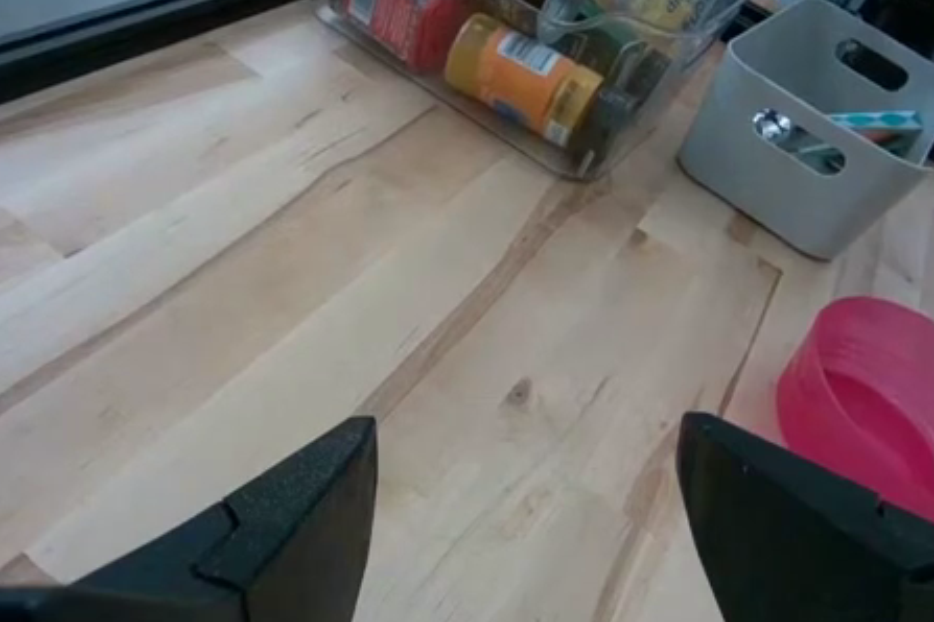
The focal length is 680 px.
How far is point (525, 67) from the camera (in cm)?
39.1
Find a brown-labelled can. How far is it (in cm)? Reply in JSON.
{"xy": [502, 67], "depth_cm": 39.3}
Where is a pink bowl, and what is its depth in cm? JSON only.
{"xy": [903, 412], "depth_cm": 35.8}
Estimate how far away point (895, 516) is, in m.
0.071
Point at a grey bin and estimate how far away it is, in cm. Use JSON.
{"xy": [782, 53], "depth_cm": 50.5}
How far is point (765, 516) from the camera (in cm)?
8.1
